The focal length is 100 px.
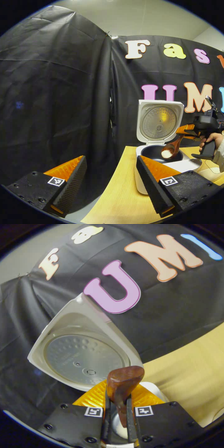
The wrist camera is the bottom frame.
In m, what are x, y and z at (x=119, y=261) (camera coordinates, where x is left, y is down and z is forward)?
(-0.032, -0.424, 0.372)

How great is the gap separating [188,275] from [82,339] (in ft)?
1.847

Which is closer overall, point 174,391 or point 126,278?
point 174,391

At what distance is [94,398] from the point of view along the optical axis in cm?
8.5

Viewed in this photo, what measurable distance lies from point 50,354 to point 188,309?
60.0cm

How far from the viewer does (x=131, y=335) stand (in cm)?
54.7

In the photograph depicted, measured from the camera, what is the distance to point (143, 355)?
0.594 m

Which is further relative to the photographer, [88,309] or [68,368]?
[68,368]

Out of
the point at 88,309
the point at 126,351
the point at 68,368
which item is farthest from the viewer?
the point at 68,368

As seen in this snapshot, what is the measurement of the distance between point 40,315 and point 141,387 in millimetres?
647

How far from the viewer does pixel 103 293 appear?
0.489 meters

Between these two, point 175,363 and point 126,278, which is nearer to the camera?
point 175,363

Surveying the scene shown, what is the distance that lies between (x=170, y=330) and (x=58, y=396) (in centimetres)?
93.0

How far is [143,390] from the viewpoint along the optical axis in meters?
0.100

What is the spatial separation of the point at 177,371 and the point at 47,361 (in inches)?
17.43

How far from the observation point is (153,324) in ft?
1.640

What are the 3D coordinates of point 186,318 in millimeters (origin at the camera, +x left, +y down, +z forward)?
(-394, -107, 422)

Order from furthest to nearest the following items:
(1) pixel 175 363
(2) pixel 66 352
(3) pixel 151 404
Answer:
(1) pixel 175 363
(2) pixel 66 352
(3) pixel 151 404

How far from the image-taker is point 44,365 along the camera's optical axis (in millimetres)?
196

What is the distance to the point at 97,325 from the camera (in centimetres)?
13.8

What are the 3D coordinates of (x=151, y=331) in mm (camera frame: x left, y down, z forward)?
(-216, -29, 519)

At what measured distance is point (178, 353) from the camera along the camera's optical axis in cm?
39.3

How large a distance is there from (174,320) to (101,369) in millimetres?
469
